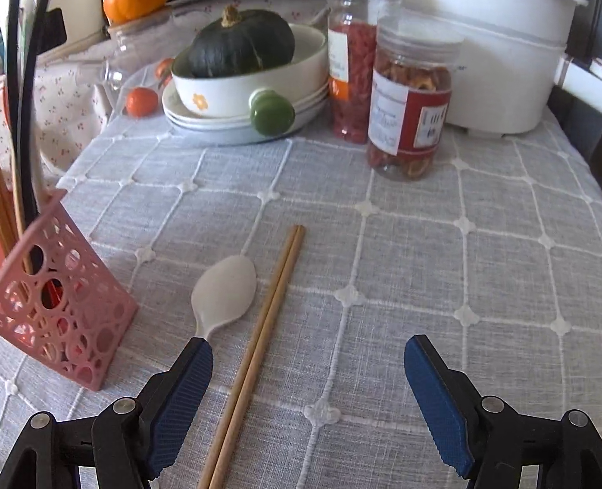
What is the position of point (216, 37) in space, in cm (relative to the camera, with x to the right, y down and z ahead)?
(-7.2, -17.6, 22.0)

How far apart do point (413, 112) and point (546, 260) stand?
0.14m

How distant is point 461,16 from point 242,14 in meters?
0.19

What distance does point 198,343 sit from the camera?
0.11 metres

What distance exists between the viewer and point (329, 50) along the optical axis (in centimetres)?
21.8

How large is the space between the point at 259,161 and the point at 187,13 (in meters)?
0.26

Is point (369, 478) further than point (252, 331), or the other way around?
point (252, 331)

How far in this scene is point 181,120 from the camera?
0.25 m

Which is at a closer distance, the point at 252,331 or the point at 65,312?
the point at 65,312

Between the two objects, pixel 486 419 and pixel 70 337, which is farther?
pixel 70 337

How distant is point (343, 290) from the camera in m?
0.18

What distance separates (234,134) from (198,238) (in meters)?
0.10

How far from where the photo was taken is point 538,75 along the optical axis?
0.647 feet

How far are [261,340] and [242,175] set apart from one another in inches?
5.50

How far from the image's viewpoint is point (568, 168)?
0.24m

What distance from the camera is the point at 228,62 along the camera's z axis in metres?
0.22

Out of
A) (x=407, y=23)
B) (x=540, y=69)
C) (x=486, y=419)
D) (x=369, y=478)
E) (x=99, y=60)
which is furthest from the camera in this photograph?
(x=99, y=60)

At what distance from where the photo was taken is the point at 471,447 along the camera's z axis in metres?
0.06

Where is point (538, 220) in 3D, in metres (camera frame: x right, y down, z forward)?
(0.190, -0.021, 0.201)

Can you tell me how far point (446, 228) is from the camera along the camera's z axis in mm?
203

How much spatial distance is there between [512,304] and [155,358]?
0.22 m

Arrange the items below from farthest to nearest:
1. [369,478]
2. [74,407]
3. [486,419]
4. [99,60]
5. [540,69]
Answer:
[99,60] → [540,69] → [74,407] → [369,478] → [486,419]

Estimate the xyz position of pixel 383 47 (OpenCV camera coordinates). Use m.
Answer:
(0.050, -0.124, 0.165)
